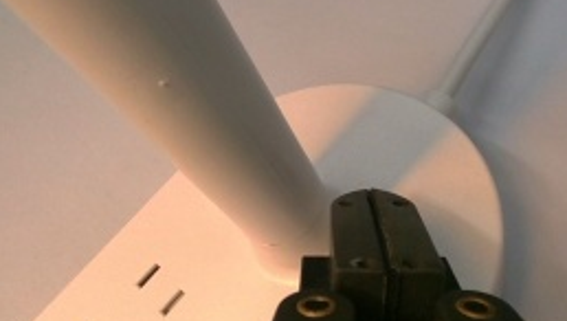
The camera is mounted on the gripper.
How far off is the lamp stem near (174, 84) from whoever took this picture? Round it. 3 inches
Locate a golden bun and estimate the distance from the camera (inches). I can't find the golden bun in this picture.
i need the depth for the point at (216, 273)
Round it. 5 inches
